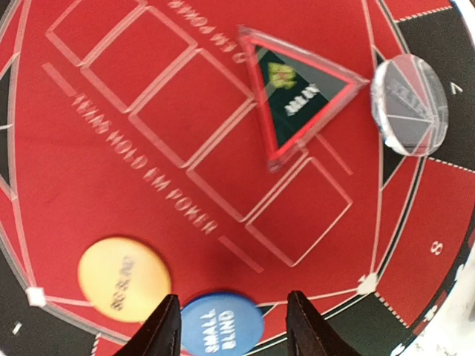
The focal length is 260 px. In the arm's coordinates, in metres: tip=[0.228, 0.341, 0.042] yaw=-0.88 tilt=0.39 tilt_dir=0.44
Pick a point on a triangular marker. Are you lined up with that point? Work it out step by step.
Triangular marker: at (302, 89)
Spot straight below the gripper: (227, 275)
Offset right in the image ≈ 0.035 m
Offset up in the image ≈ 0.090 m
Image right, in the arm's axes = (cos(yaw), sin(yaw)) = (cos(-0.88), sin(-0.88)) = (0.637, -0.771)
Image up, in the arm's axes = (-sin(yaw), cos(yaw)) = (0.771, 0.637)
Move = offset right × image right + offset up × image up = 0.035 × (0.637, -0.771) + 0.090 × (0.771, 0.637) = (0.092, 0.030) m
Target = tip + move = (0.228, 0.341) + (0.092, 0.030) = (0.320, 0.371) m
Length of the move = √(0.092² + 0.030²) = 0.097 m
Lined up (within 0.02 m)? 0.097 ≥ 0.02, so no
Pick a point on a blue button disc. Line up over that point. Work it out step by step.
Blue button disc: at (223, 322)
Spot straight below the gripper: (227, 275)
Offset right in the image ≈ -0.004 m
Offset up in the image ≈ -0.028 m
Image right, in the arm's axes = (cos(yaw), sin(yaw)) = (cos(-0.88), sin(-0.88)) = (0.637, -0.771)
Image up, in the arm's axes = (-sin(yaw), cos(yaw)) = (0.771, 0.637)
Move = offset right × image right + offset up × image up = -0.004 × (0.637, -0.771) + (-0.028) × (0.771, 0.637) = (-0.024, -0.015) m
Target = tip + move = (0.228, 0.341) + (-0.024, -0.015) = (0.204, 0.326) m
Length of the move = √((-0.024)² + (-0.015)²) = 0.028 m
Lined up already (within 0.02 m)? 0.028 ≥ 0.02, so no
